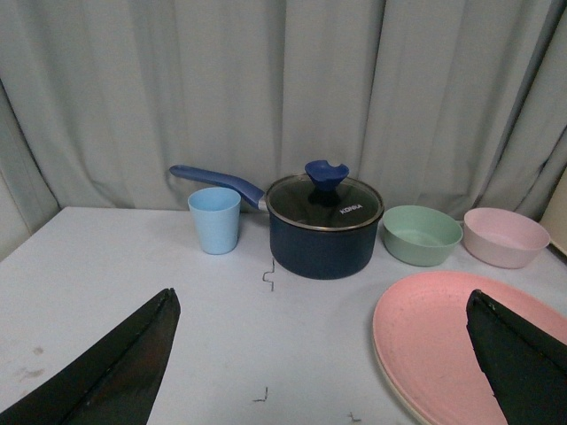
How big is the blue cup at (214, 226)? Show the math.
Actual size ≈ 10.3 cm
Edges: (214, 187), (214, 254)
Size in pixels = 254 - 187 = 67 px
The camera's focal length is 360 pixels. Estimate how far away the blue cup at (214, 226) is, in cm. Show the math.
Depth = focal length × actual size / size in pixels = 360 × 10.3 / 67 = 55.3 cm
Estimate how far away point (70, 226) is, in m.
0.601
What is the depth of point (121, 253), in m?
0.540
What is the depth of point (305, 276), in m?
0.501
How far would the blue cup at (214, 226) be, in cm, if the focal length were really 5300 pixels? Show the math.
Depth = focal length × actual size / size in pixels = 5300 × 10.3 / 67 = 814.8 cm
